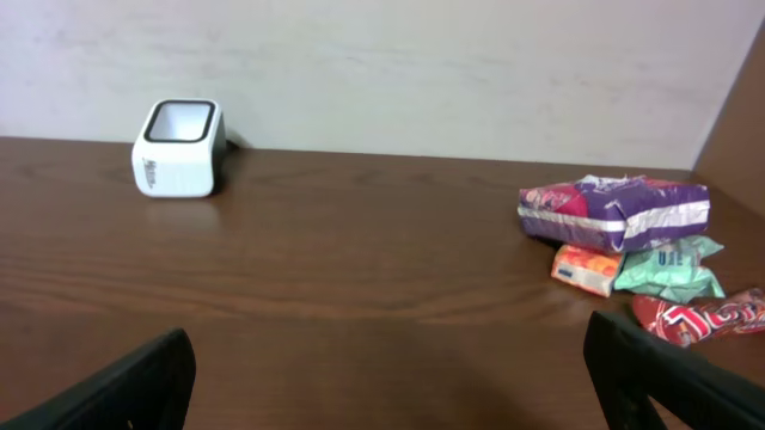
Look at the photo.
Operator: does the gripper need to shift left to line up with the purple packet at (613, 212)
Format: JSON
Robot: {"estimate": false}
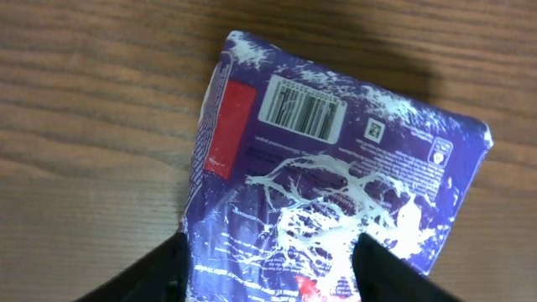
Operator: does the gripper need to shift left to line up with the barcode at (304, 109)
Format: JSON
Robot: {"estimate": false}
